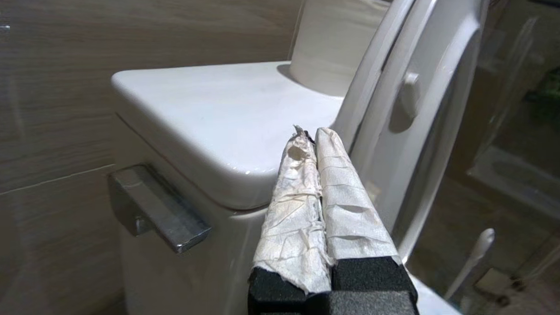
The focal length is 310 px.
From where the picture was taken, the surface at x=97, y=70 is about 0.33 meters away.
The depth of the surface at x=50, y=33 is 0.28 meters.
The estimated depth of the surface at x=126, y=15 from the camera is 0.33 meters.
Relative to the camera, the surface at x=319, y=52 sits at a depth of 0.31 meters.
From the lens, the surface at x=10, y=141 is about 0.30 meters away.
